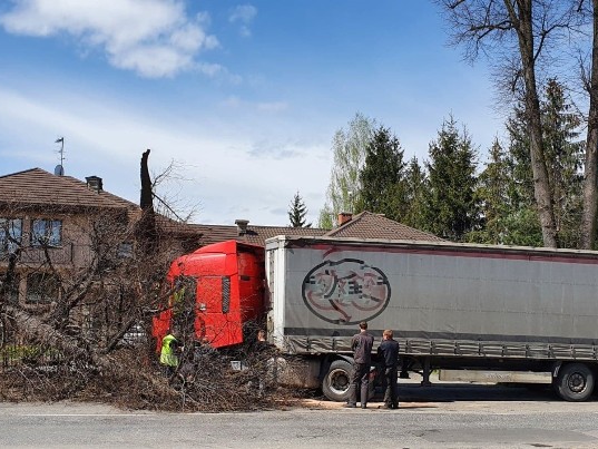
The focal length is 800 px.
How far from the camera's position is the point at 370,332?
1638 centimetres

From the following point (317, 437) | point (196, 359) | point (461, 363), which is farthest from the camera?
point (461, 363)

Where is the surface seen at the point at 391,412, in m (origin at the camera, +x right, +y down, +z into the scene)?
(1.72, 3.51, 14.92)

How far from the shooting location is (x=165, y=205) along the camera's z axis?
18399 millimetres

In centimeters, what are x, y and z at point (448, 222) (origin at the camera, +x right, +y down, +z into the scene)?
(925, -14, 4965)

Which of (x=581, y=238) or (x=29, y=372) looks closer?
(x=29, y=372)

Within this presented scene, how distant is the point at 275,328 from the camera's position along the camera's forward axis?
16.2 m

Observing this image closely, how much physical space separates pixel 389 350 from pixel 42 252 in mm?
8213

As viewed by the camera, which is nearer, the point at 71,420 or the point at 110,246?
the point at 71,420

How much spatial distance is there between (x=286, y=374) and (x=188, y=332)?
2278mm

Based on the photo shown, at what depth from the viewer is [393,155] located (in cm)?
5989

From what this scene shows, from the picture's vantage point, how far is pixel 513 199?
45.4 meters

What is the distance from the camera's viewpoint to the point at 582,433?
42.1 feet

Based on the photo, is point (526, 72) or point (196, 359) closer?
point (196, 359)

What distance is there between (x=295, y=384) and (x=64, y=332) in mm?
4640

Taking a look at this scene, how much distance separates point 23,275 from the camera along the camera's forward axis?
17390mm

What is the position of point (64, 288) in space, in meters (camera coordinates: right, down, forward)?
(-4.73, 1.28, 16.18)

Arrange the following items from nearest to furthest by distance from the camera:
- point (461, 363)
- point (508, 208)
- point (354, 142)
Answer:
point (461, 363) < point (508, 208) < point (354, 142)

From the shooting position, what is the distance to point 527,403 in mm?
17166

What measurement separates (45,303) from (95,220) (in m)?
2.16

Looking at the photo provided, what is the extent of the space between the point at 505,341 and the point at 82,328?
868 cm

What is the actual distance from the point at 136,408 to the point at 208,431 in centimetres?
259

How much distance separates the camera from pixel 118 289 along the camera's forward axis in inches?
633
